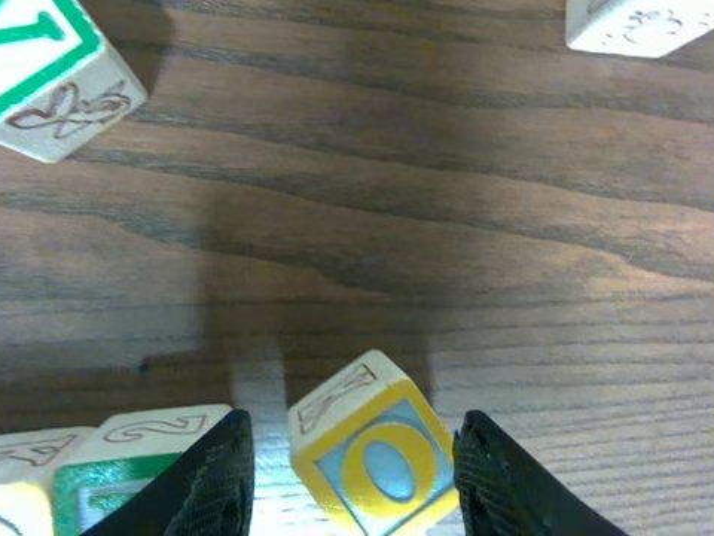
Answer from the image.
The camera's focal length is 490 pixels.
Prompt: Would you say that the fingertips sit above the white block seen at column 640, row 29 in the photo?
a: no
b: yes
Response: a

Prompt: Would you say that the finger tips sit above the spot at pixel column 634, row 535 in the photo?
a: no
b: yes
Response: b

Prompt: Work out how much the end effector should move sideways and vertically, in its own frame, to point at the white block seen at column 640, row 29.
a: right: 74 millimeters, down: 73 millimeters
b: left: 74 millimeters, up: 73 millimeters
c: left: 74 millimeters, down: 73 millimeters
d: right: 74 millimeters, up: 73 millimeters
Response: d

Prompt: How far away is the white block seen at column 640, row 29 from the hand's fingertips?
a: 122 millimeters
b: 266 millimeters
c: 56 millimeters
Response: a

